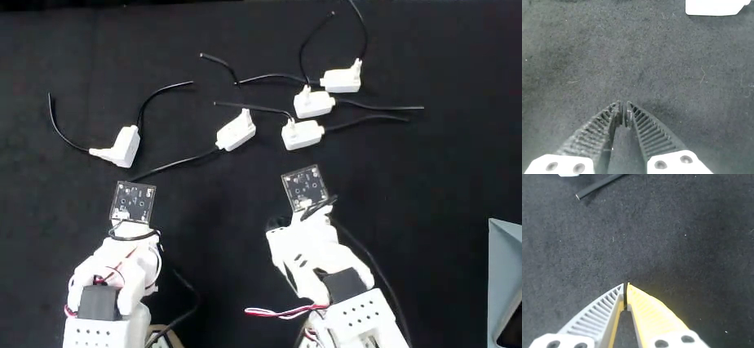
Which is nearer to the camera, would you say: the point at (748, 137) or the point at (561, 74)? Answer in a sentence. Of the point at (748, 137) and the point at (561, 74), the camera is closer to the point at (748, 137).
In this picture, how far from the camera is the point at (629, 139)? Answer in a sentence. The range from the camera to the point at (629, 139) is 5 inches.
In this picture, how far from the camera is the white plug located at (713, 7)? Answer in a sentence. The white plug located at (713, 7) appears at a camera distance of 6 inches.
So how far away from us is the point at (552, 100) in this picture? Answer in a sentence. From the look of it, the point at (552, 100) is 6 inches from the camera.
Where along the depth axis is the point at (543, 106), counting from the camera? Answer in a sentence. The distance between the lens and the point at (543, 106) is 6 inches.
